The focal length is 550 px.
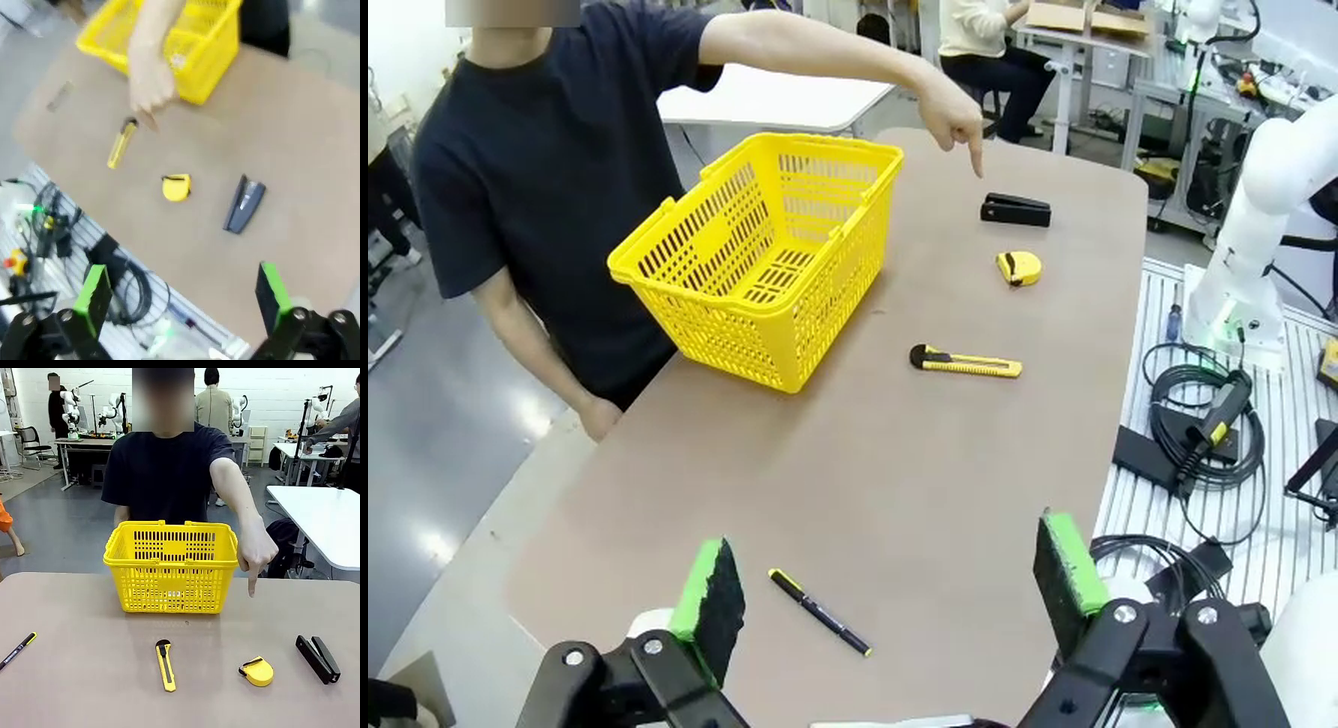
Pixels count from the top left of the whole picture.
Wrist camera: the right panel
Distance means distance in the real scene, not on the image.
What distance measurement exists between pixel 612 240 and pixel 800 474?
42.5cm

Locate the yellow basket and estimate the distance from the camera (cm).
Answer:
(759, 251), 85.2 cm

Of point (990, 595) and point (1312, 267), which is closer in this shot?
point (990, 595)

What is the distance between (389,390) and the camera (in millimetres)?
2083

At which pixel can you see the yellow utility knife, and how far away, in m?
[964,365], 0.687 m

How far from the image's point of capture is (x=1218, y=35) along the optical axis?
157.5 cm

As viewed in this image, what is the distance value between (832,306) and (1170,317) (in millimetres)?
650

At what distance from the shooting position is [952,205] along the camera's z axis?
36.73 inches

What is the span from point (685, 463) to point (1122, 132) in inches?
123.26

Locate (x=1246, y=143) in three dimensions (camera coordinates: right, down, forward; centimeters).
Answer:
(173.8, -99.3, 182.0)

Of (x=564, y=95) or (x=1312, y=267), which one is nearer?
(x=564, y=95)

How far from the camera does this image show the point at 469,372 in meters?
2.092

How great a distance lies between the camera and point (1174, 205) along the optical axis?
2.027 m

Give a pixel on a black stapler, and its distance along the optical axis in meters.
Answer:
(1015,209), 0.869 meters

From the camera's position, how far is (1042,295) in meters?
0.771

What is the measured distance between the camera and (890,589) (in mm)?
523

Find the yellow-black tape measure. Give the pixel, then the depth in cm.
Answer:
[1022, 266], 78.1 cm

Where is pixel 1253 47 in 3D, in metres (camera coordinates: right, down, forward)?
(1.678, -1.339, 1.542)

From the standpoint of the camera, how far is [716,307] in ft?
1.797

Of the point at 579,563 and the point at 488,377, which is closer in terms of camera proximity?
the point at 579,563

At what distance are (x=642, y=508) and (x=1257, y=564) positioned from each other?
0.834 m
